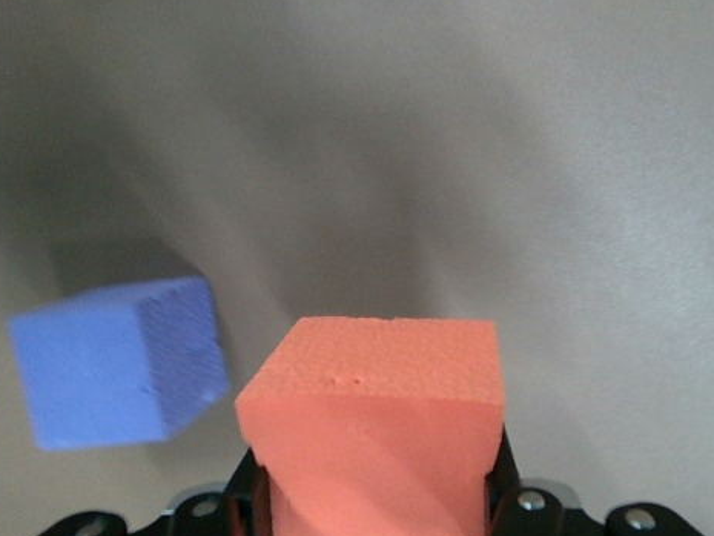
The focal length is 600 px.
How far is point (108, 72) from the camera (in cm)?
28.5
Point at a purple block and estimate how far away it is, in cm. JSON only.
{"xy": [120, 363], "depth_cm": 23.8}
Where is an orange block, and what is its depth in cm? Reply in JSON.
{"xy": [373, 418], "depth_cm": 12.6}
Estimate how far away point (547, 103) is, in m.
0.256
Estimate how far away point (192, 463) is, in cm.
30.5
